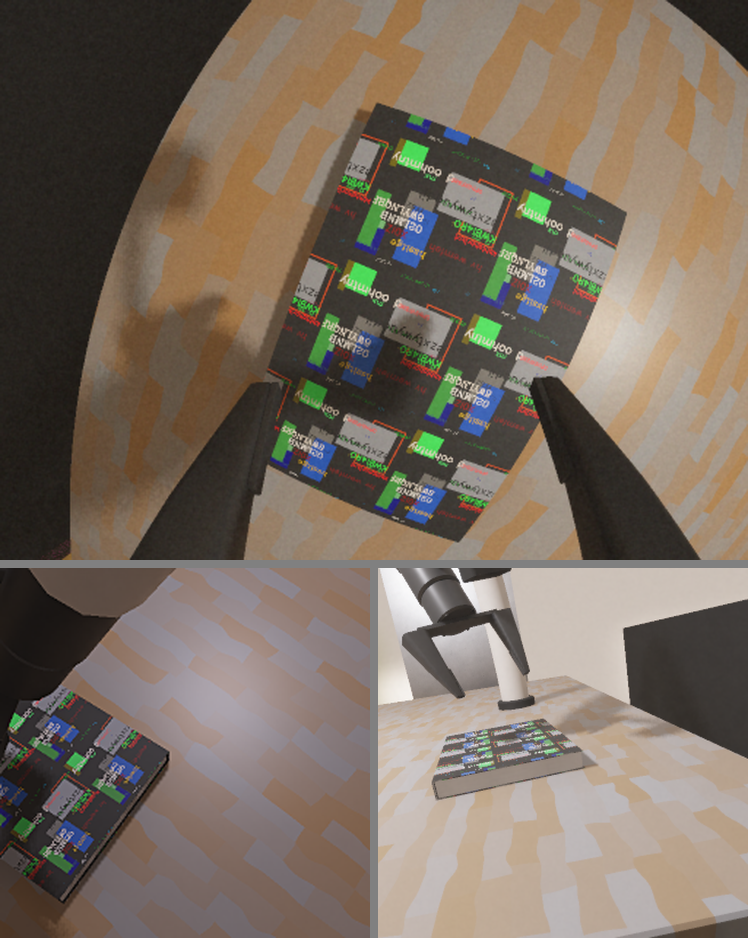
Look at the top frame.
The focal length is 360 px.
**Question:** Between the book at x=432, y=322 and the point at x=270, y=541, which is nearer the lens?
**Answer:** The book at x=432, y=322

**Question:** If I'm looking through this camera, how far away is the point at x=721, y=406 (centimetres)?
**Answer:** 17 centimetres

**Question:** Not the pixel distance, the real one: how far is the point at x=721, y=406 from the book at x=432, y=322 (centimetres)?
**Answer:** 24 centimetres

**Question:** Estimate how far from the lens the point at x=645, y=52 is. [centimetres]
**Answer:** 17 centimetres

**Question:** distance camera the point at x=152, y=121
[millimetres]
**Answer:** 473 millimetres

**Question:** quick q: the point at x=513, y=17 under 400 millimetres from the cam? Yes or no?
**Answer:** Yes

